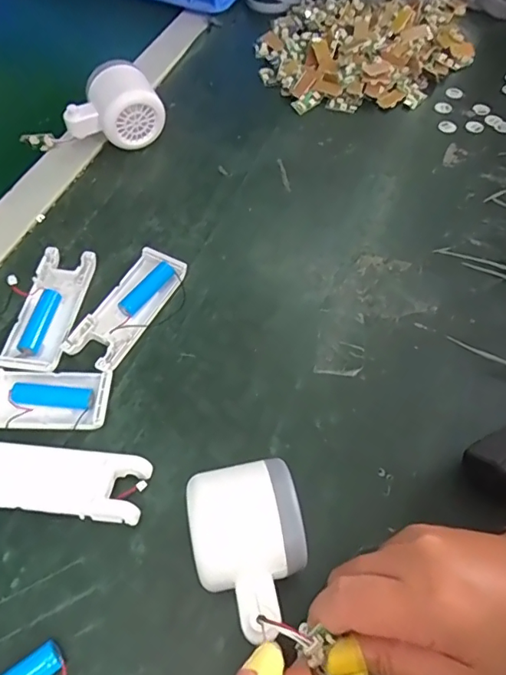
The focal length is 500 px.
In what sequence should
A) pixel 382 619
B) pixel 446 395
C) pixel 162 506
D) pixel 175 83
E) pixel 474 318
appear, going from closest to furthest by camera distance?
pixel 382 619 → pixel 162 506 → pixel 446 395 → pixel 474 318 → pixel 175 83

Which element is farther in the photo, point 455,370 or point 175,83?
point 175,83

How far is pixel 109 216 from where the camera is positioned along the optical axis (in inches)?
16.69

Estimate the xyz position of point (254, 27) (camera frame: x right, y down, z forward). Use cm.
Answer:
(0.2, -36.5, 58.6)

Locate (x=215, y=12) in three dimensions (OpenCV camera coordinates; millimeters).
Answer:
(-44, -380, 582)

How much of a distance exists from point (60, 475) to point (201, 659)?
0.421 feet

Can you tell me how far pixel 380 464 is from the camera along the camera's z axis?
0.314 meters

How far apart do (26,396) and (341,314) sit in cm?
22.7

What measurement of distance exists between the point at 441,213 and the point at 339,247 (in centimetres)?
10.0

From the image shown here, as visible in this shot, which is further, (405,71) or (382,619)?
(405,71)

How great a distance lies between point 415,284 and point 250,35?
38.3 centimetres

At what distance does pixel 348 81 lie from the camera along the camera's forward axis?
1.669 feet

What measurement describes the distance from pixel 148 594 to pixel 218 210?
0.299m

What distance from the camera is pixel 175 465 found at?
1.023ft

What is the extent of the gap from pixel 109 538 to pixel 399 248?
0.992 ft

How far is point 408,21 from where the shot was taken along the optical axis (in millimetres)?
565

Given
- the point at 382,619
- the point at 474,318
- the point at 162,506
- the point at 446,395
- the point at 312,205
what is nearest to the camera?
the point at 382,619

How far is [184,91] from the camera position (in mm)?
518

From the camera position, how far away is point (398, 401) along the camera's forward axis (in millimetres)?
338

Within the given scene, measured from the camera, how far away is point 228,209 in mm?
433

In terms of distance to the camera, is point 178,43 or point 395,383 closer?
point 395,383

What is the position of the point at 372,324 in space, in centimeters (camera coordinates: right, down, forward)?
(8.9, -1.0, 37.2)

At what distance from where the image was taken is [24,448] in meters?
0.306
